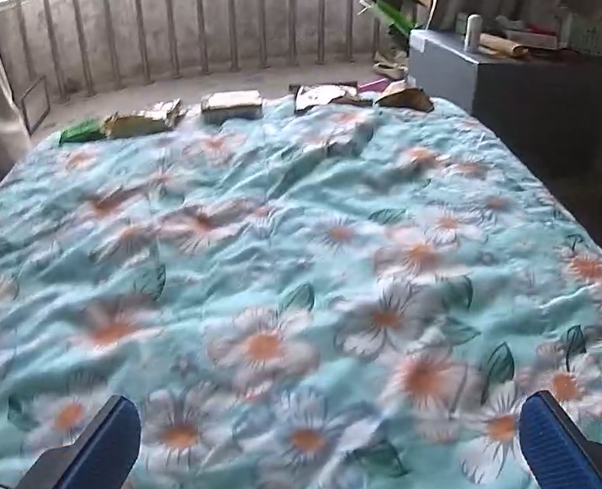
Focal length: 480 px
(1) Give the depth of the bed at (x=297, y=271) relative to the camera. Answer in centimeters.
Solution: 33.9
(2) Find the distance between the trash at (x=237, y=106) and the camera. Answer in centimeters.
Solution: 56.8
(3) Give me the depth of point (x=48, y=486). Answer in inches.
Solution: 2.8
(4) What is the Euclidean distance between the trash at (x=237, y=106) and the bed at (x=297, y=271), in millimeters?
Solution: 307
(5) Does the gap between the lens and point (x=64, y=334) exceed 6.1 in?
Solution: Yes.
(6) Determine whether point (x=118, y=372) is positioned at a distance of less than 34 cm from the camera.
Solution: Yes.
